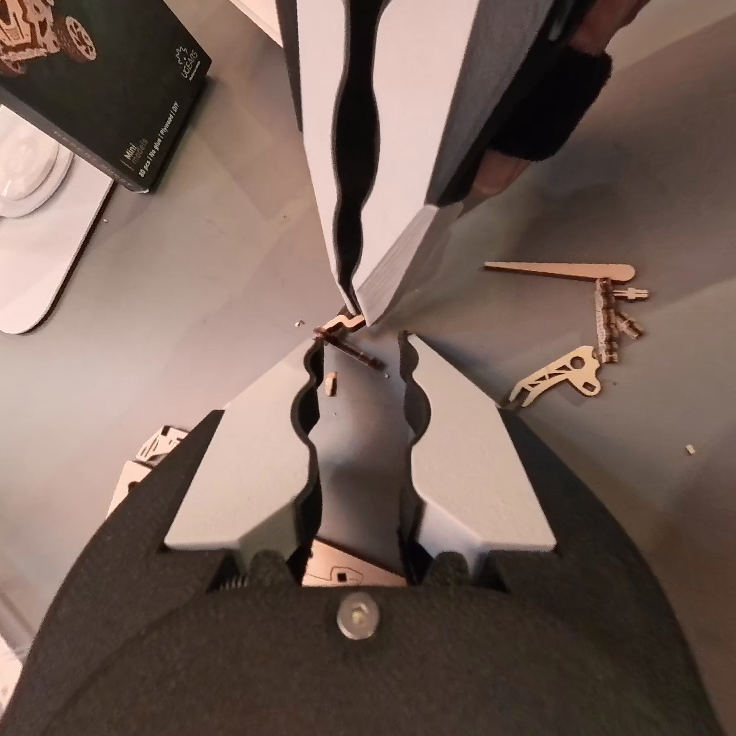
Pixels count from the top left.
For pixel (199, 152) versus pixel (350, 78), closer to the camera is pixel (350, 78).
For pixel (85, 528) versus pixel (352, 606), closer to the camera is pixel (352, 606).
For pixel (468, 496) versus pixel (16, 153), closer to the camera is pixel (468, 496).
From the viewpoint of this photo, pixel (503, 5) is 2.3 in away.
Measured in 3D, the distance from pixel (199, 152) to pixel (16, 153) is 6.1 in.
